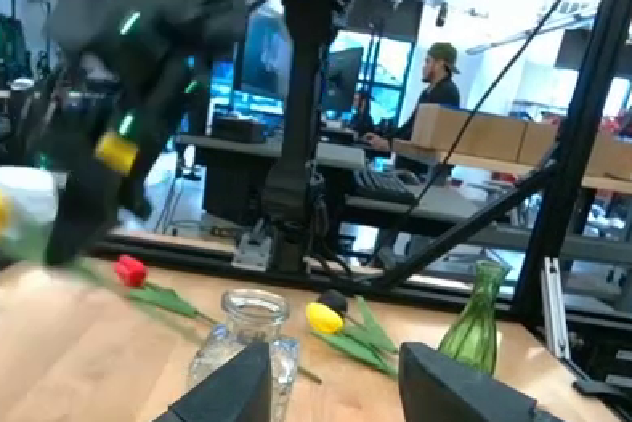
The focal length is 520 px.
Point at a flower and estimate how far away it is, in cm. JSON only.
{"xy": [324, 318], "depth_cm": 62.0}
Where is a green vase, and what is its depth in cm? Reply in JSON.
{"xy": [470, 326], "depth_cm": 50.2}
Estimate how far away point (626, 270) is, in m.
2.78
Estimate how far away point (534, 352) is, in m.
0.69
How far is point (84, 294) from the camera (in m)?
0.64
